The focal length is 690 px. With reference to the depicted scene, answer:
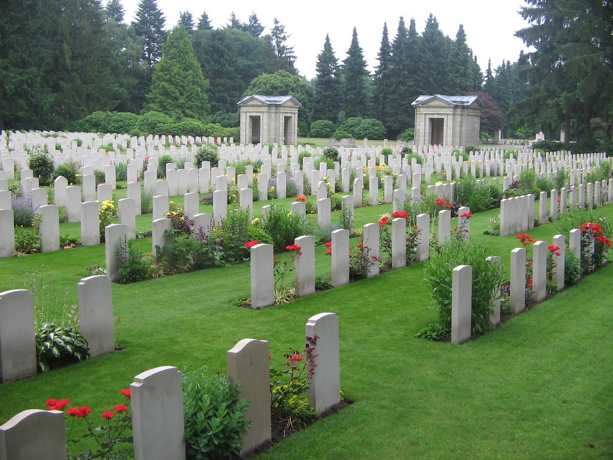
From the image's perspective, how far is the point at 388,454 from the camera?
4.50 m

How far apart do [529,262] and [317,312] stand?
3.23 meters

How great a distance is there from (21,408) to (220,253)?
4964mm

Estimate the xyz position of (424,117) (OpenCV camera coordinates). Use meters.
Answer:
(8.09, -7.76, 47.66)

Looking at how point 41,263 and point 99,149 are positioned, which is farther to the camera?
point 99,149

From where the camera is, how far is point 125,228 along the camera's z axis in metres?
8.73

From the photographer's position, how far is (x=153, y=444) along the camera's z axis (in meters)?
3.83

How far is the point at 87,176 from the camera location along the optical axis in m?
13.6

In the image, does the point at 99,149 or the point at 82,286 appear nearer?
the point at 82,286

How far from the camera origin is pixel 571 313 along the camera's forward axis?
7.90 meters

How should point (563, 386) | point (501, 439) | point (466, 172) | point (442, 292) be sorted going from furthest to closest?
point (466, 172) → point (442, 292) → point (563, 386) → point (501, 439)

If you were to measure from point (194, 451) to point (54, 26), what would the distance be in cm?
5069

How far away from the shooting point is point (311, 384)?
5.00m

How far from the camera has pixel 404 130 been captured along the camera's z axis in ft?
196

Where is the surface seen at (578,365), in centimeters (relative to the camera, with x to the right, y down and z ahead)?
(244, 122, 621)

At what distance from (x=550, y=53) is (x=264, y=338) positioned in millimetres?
38615

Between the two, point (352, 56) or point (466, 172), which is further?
point (352, 56)

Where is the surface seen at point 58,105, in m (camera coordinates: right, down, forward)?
(-17.49, -8.78, 48.94)

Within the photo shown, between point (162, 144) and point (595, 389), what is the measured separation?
29.3 metres

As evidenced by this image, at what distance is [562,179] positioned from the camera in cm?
1978

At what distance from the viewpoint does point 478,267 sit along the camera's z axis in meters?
6.94

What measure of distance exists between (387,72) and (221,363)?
57111mm

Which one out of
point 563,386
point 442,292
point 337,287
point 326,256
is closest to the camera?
point 563,386
